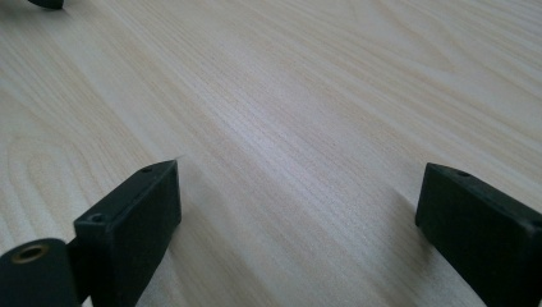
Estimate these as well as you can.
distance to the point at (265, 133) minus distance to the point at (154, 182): 5 centimeters
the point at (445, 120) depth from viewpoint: 12 centimeters
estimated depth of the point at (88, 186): 11 centimeters
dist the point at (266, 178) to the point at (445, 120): 8 centimeters
